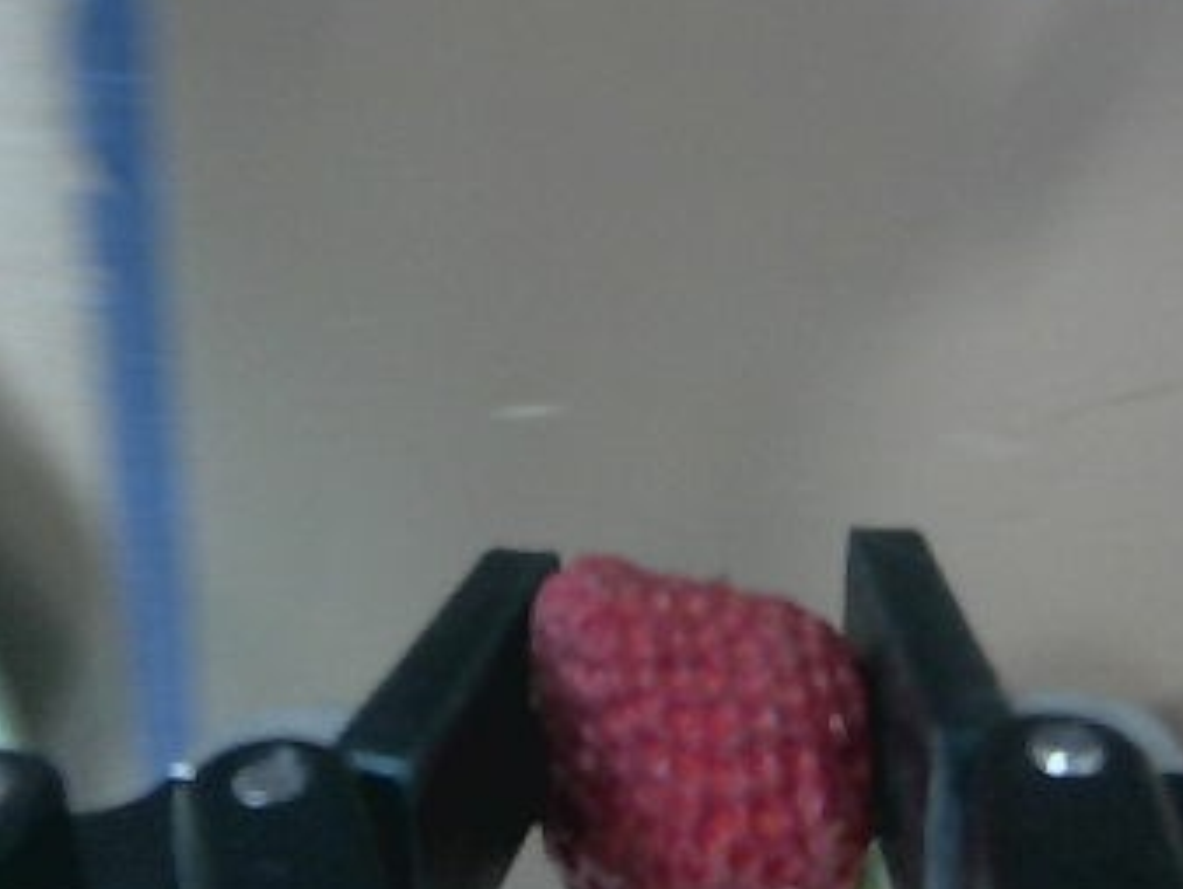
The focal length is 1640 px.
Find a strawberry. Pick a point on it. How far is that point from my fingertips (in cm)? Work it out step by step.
Where the fingertips would meet: at (691, 631), depth ≈ 15.9 cm
Strawberry: at (698, 708), depth ≈ 12.5 cm
Forward = object depth - fingertip depth = 12.5 - 15.9 = -3.4 cm
Right of the fingertips ≈ -0.2 cm
Down from the fingertips ≈ -0.2 cm
Total distance = √(forward² + right² + down²) = √((-3.4)² + (-0.2)² + (-0.2)²) = 3.4 cm
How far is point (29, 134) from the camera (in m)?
0.190
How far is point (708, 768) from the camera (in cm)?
12.3
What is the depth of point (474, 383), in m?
0.208
